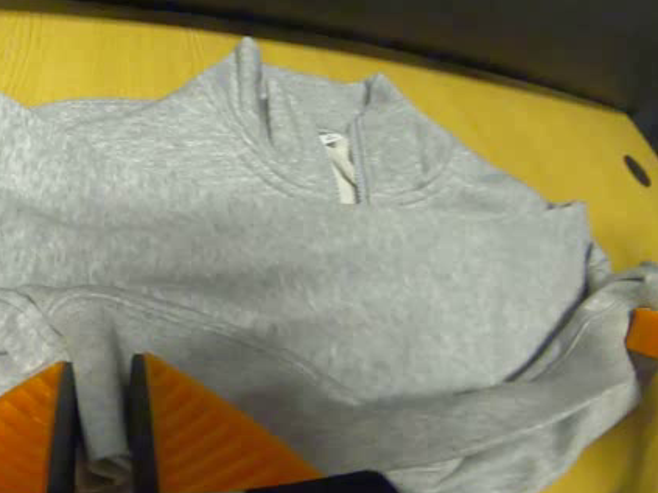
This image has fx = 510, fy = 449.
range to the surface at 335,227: 24.5 centimeters
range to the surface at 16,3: 25.3 centimeters
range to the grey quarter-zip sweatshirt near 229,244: 21.0 centimeters
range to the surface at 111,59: 25.8 centimeters
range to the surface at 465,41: 43.0 centimeters
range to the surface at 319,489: 8.3 centimeters
